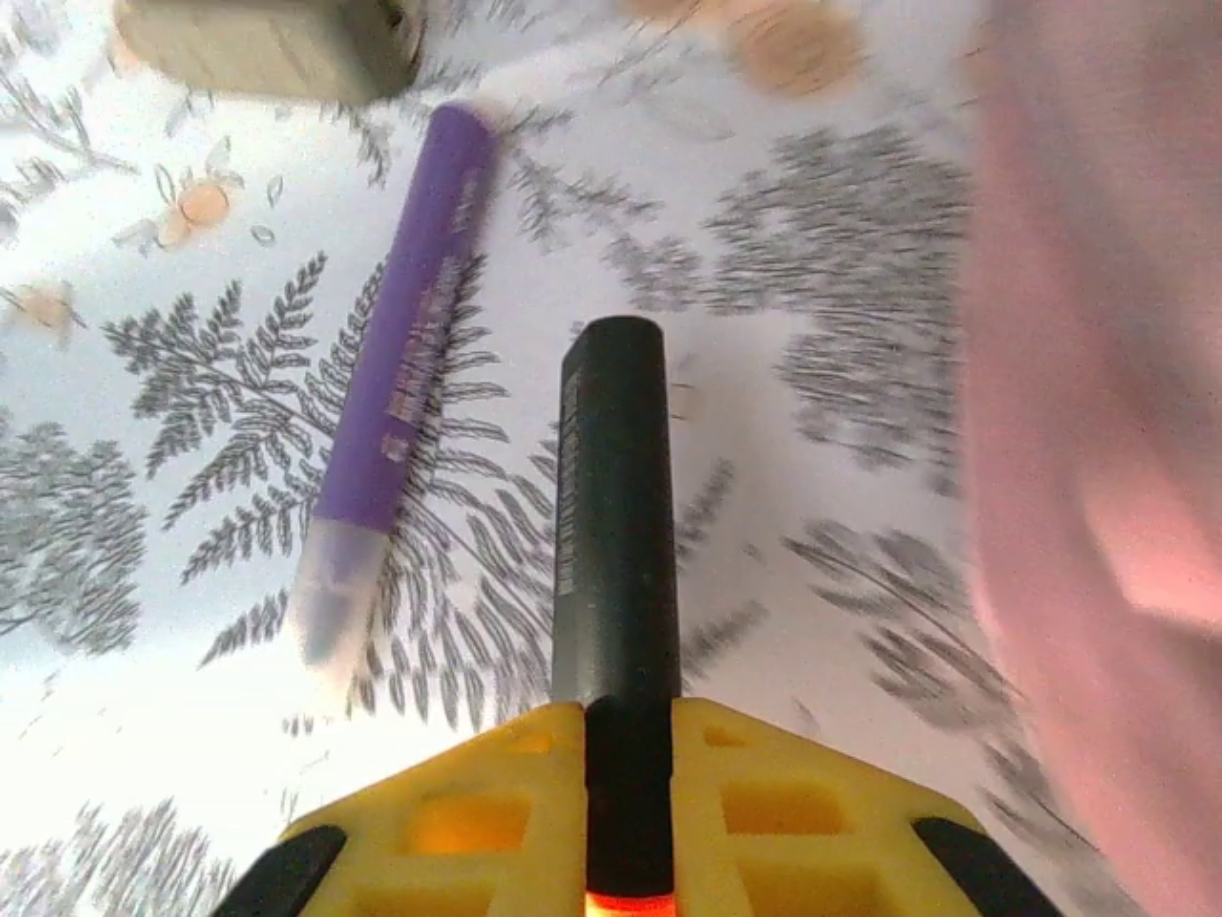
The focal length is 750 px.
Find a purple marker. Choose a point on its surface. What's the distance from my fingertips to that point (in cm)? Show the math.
Where the fingertips would meet: pixel (625, 742), depth ≈ 9.3 cm
Purple marker: pixel (333, 597), depth ≈ 14.2 cm
Forward = object depth - fingertip depth = 14.2 - 9.3 = 4.9 cm
Right of the fingertips ≈ -5.5 cm
Down from the fingertips ≈ -0.9 cm
Total distance = sqrt(forward^2 + right^2 + down^2) = sqrt(4.9^2 + (-5.5)^2 + (-0.9)^2) = 7.4 cm
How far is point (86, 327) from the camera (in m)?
0.17
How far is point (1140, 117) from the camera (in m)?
0.16
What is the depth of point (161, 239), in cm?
17.7
